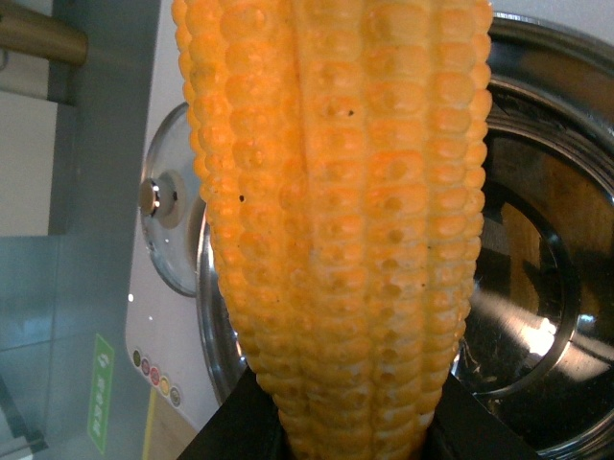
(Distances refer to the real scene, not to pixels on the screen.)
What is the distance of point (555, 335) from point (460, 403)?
0.17 m

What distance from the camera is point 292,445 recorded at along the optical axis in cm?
6.8

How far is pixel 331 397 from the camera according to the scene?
0.197ft

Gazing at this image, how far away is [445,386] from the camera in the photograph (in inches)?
2.70

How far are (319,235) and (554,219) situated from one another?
0.622 feet

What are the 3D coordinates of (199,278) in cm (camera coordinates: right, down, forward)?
(-6.5, 2.6, 22.9)

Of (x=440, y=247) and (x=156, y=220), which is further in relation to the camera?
(x=156, y=220)

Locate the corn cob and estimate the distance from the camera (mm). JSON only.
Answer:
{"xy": [336, 220], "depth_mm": 55}

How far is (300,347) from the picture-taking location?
0.197 ft

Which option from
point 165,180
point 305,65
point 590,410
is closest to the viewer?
point 305,65

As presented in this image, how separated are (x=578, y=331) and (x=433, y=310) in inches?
7.20

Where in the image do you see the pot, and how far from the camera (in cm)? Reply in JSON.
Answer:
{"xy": [537, 288], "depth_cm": 20.6}

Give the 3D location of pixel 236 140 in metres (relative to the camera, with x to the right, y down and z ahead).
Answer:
(-0.011, -0.014, 0.058)

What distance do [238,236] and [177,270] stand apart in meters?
0.43

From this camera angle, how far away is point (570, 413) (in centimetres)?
19.4

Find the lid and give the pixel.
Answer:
[174,241]

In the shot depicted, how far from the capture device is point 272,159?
2.24 inches

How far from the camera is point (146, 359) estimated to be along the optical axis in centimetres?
56.5

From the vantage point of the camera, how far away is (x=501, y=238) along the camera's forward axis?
8.46 inches

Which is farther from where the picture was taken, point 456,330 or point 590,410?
point 590,410
